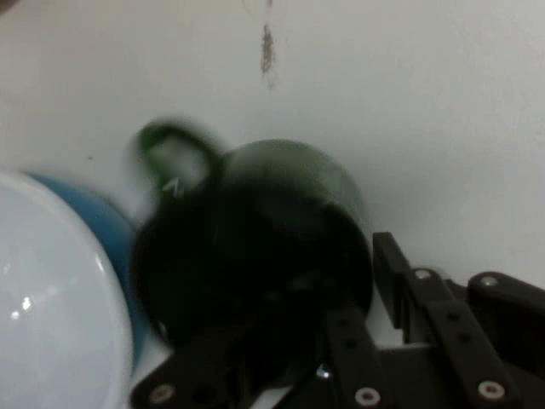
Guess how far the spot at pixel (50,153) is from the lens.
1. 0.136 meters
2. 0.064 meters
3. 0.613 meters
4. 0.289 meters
4.

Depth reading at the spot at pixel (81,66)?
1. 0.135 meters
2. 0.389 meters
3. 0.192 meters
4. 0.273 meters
4.

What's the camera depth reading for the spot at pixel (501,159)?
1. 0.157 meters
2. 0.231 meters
2.

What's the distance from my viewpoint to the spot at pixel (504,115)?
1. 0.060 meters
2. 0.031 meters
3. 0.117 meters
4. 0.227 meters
4.

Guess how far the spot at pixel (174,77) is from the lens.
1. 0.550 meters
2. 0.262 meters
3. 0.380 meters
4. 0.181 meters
2.

